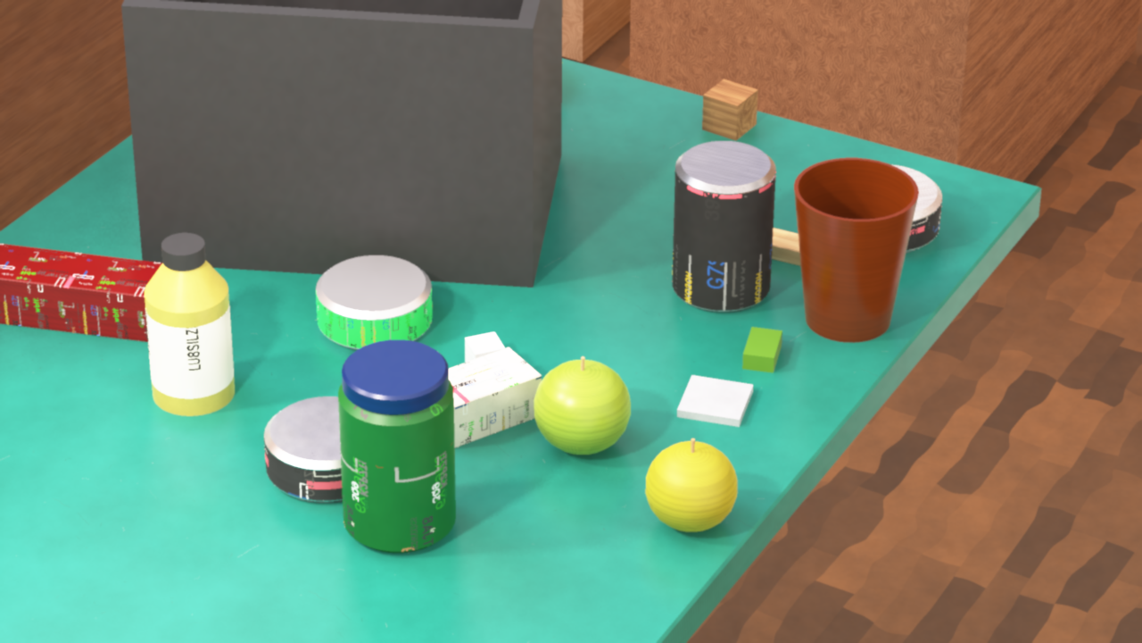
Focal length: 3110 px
dist the cup at (852, 244) to the bottle at (189, 330)? [feet] Tell me briefly.
approx 1.6 ft

Can you tell if point (742, 72) is closer to the camera than the can at (723, 226)? True or false?
False.

What's the camera's distance to the cup at (852, 244)? [feet] Tell me briefly.
Somewhere near 7.3 ft.

Am I right that point (988, 158) is closer to the camera than point (292, 474), or not? True or false?
False.

Guess how far the bottle at (189, 330) is from the lens. [feet] Tell me briefly.
Roughly 7.1 ft.

Please determine how far apart the can at (723, 226) and point (396, 268) are. [feet] Answer in a sentence.
I get 0.8 ft.

How far is point (292, 474) located from point (145, 162)? [feet] Answer in a sentence.
The distance is about 1.1 ft.

Can you tell how far point (396, 268) is from the camera? [feet] Answer in a sentence.
Its depth is about 7.6 ft.

